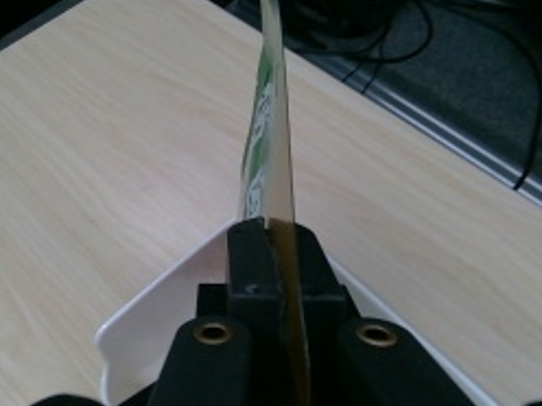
Operator: The point at (210, 142) vs the tray near (165, 311): is the first one farther from the camera?
Robot: yep
Operator: Tell me the distance between the camera and the point at (293, 3). Answer in millimeters. Leave out the unit.
Robot: 1438
Operator: How do the point at (446, 64) and the point at (136, 265) compare, which is closer to the camera?
Robot: point at (136, 265)
